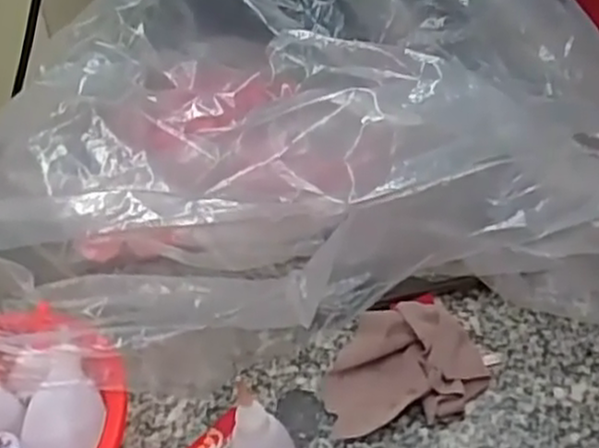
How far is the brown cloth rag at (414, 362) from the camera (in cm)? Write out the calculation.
Edge pixels: (320, 394), (479, 350)
True size ~ 10.0 cm
Apparent size = sqrt((479 - 320)**2 + (394 - 350)**2) = 165 px
Focal length ~ 730 px
Distance = focal length * true size / apparent size = 730 * 10.0 / 165 = 44.2 cm
